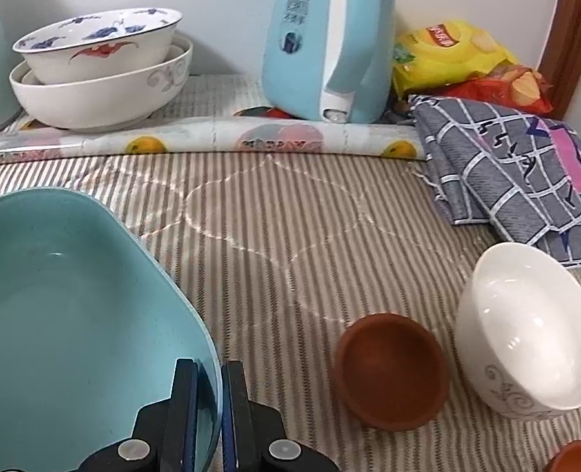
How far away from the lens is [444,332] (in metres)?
0.269

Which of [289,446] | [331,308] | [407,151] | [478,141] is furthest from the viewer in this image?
[407,151]

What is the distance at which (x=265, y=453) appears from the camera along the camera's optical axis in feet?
0.241

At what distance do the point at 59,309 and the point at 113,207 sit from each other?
0.546ft

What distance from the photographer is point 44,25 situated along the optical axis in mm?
394

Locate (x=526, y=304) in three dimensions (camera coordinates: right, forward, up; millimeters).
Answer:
(181, 259, -45)

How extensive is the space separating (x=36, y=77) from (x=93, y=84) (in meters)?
0.108

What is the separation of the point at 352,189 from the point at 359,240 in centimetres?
6.2

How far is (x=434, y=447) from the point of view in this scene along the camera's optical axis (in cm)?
20.8

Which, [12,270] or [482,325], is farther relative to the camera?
[482,325]

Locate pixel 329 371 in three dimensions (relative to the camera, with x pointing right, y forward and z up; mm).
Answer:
(26, 236, -82)

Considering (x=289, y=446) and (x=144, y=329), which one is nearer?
(x=289, y=446)

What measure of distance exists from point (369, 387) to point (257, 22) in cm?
45.0

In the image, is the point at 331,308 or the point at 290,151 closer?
the point at 331,308

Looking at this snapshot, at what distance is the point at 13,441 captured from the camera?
0.116 meters

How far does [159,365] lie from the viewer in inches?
5.43

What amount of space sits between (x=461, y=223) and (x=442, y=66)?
215 millimetres

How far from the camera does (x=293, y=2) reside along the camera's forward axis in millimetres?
350

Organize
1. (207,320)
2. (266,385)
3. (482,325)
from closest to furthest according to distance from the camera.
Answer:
1. (482,325)
2. (266,385)
3. (207,320)

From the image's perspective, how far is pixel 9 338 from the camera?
5.39 inches

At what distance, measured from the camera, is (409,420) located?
0.193 meters

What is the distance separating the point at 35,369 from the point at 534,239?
1.129 ft

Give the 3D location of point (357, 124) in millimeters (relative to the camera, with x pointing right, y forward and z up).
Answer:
(71, 389, 113)
